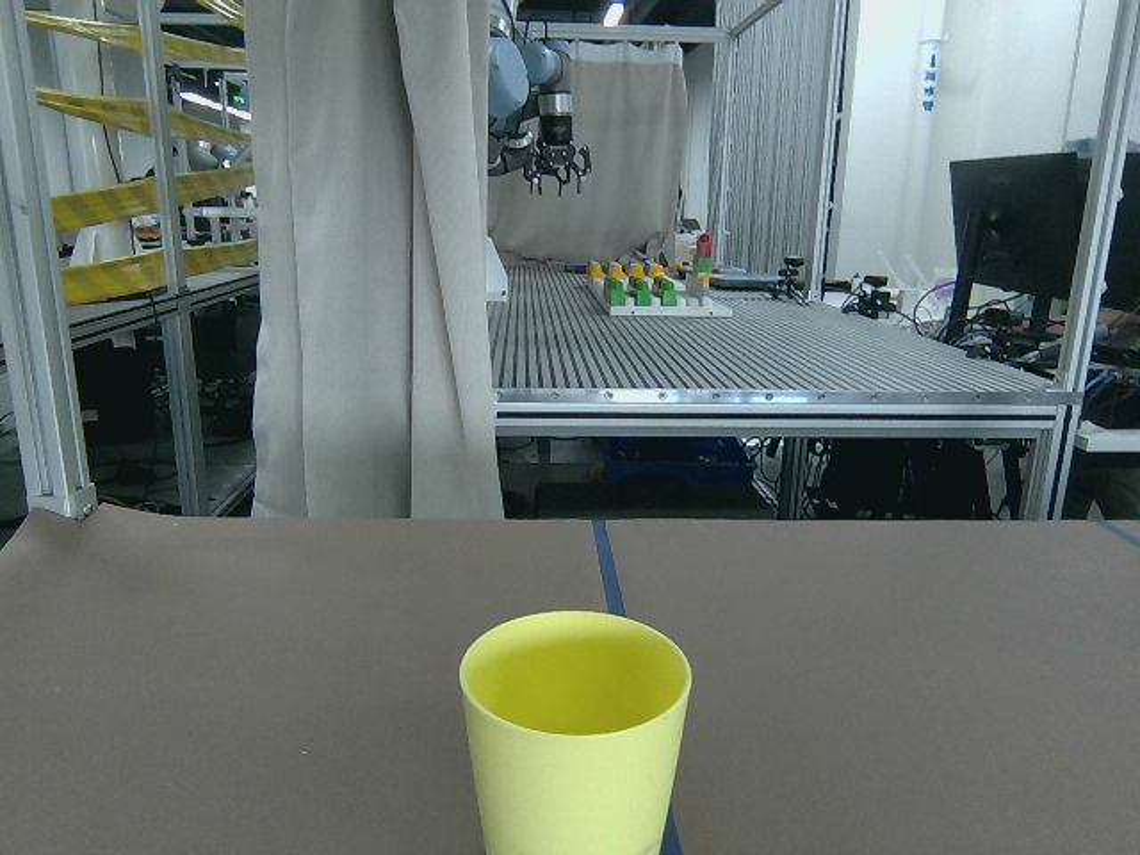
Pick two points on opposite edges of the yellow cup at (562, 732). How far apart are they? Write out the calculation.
Real size ≈ 6.8 cm
Opposite edges: (467, 732), (681, 732)
Apparent size = 681 - 467 = 214 px
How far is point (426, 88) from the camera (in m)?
1.043
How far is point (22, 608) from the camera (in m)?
0.491
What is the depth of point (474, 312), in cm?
110.1
